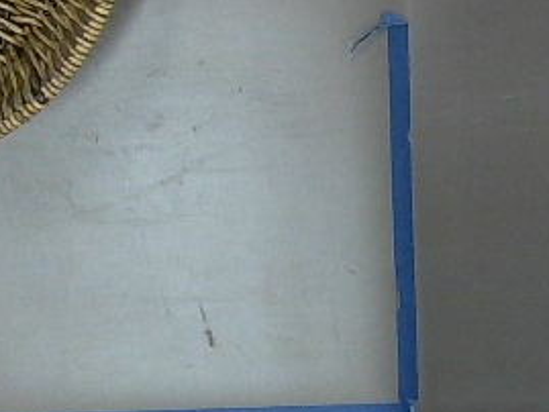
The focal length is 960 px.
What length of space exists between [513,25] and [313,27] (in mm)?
95

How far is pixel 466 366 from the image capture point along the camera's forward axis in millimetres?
494

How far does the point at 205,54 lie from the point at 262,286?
0.122 metres

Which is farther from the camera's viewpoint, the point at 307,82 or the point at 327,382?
the point at 327,382

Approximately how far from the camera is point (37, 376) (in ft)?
1.688

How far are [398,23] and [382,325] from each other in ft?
0.507

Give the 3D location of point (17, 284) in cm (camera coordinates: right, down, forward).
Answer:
(-13.1, 4.0, 50.0)

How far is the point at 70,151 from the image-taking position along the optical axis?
1.563ft

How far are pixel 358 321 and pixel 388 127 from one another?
10.3 cm

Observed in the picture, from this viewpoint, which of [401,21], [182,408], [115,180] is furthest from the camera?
[182,408]

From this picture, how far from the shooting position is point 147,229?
1.592 feet

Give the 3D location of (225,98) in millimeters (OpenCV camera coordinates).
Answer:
(-24, -52, 462)

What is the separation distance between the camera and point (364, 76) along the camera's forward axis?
1.488 feet

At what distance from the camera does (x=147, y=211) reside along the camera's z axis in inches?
18.98

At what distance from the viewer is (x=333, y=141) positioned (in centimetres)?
46.5

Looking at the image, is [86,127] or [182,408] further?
[182,408]

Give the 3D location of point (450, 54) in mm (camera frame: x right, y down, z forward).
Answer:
(84, -72, 447)

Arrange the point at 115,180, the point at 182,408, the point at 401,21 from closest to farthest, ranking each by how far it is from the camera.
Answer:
the point at 401,21 < the point at 115,180 < the point at 182,408

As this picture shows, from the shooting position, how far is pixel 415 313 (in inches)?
19.19

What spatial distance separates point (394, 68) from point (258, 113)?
0.070 metres

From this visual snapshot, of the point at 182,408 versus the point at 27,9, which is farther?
the point at 182,408

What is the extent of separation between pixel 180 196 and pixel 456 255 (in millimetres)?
141

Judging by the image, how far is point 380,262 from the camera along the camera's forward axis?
0.481m
